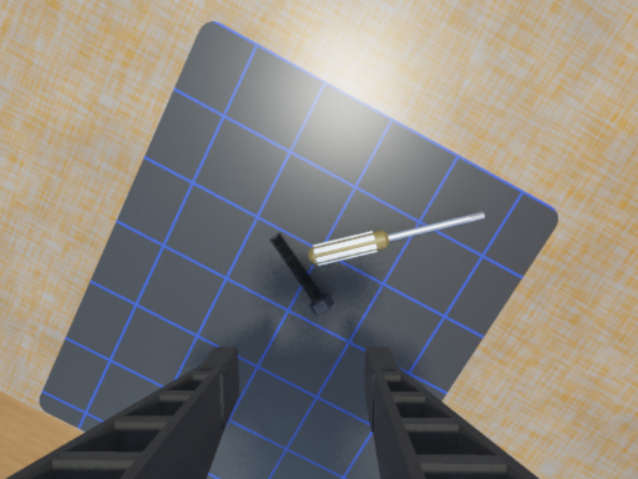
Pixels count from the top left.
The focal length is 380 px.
### How far does the hand need to go straight ahead to be even with the screwdriver at (376,241)? In cm, please. Answer in JSON.
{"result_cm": 12.5}

### Compute the lateral displacement of the screwdriver at (376,241) from the center of the fingertips. In cm, please. Answer in JSON. Positive means left.
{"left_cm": -4.4}

### If we only count the gripper's forward direction, how far is the bolt at (303,277) from the fingertips? In cm, please. Answer in JSON.
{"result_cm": 13.0}

